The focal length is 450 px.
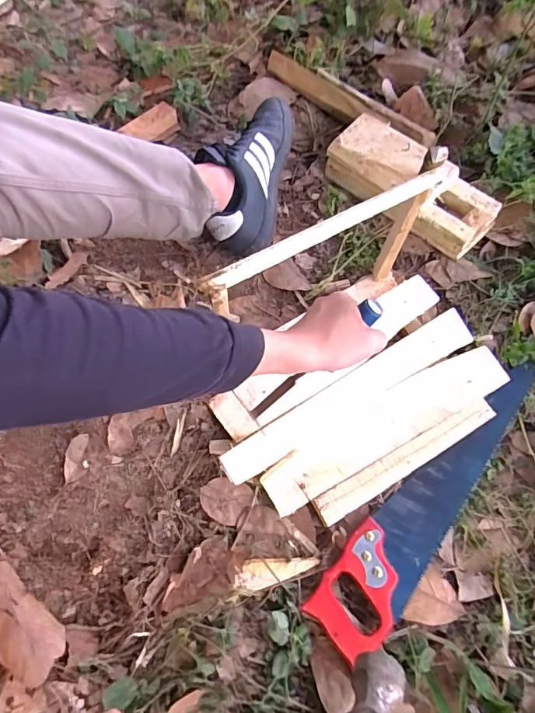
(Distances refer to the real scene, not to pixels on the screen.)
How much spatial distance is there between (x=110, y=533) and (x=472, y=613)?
445 millimetres

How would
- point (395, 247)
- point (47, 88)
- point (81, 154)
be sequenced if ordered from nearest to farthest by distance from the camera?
1. point (81, 154)
2. point (395, 247)
3. point (47, 88)

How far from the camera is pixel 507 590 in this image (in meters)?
0.528

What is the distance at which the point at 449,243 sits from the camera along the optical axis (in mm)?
659

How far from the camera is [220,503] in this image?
1.895ft

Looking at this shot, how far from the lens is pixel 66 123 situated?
1.632 ft

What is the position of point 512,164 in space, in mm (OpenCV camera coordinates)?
(364, -287, 677)

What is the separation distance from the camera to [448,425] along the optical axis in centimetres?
58.4

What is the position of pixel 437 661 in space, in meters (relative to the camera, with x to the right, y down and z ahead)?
(0.187, 0.336, 0.500)

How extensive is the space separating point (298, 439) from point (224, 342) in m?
0.270

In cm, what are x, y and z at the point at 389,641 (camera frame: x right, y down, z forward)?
(13.7, 32.1, 51.2)

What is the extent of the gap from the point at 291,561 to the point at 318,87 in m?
0.753

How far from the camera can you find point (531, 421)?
0.610 m

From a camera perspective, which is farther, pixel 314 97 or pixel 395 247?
pixel 314 97

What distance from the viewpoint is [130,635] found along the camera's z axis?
517mm

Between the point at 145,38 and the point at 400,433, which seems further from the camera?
the point at 145,38

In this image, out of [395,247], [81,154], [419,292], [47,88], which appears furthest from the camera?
[47,88]

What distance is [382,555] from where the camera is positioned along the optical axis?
537 mm

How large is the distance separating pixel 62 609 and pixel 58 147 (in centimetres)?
51.5

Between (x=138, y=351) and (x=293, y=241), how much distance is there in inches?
7.61

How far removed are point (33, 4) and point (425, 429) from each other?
41.86 inches

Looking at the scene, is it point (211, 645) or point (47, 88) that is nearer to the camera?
point (211, 645)

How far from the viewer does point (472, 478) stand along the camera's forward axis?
58.0 cm
